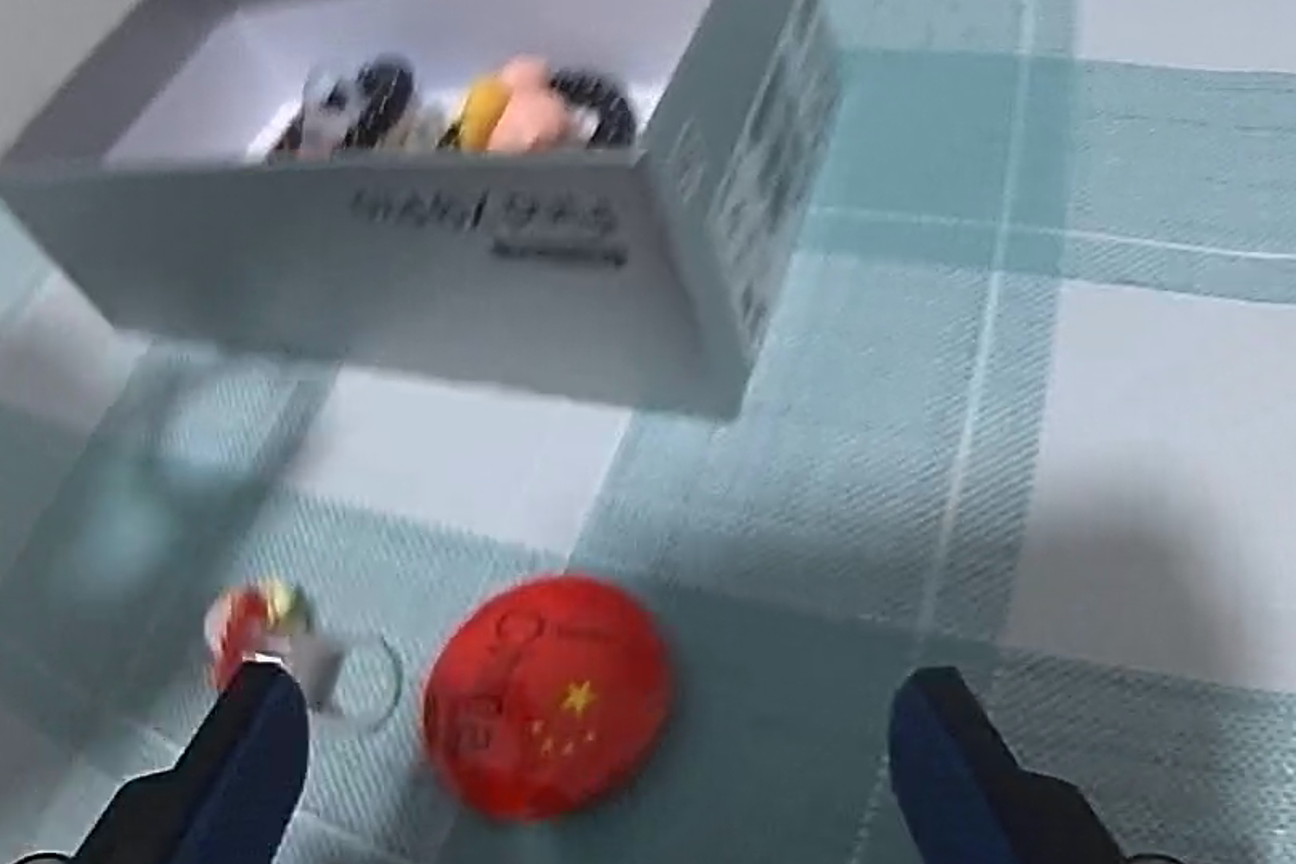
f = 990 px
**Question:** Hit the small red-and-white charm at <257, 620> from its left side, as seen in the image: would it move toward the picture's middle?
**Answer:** Yes.

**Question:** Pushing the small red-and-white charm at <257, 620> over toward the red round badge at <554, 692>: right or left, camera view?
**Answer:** Right.

